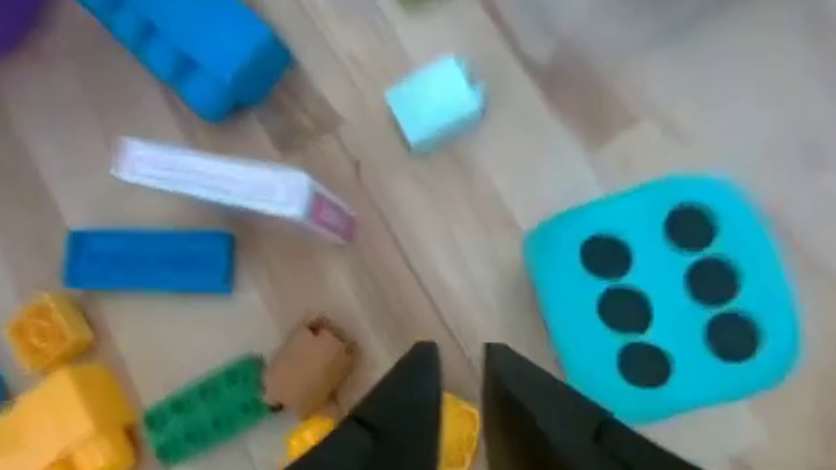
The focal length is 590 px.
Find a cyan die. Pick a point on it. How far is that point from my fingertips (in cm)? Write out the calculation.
Where the fingertips would meet: at (464, 367), depth ≈ 10.9 cm
Cyan die: at (663, 296), depth ≈ 19.7 cm
Ahead = object depth - fingertip depth = 19.7 - 10.9 = 8.8 cm
Right of the fingertips ≈ 7.5 cm
Down from the fingertips ≈ -0.9 cm
Distance = √(ahead² + right² + down²) = √(8.8² + 7.5² + (-0.9)²) = 11.6 cm
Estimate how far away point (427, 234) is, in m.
0.298
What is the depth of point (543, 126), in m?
0.292
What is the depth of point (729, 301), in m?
0.192
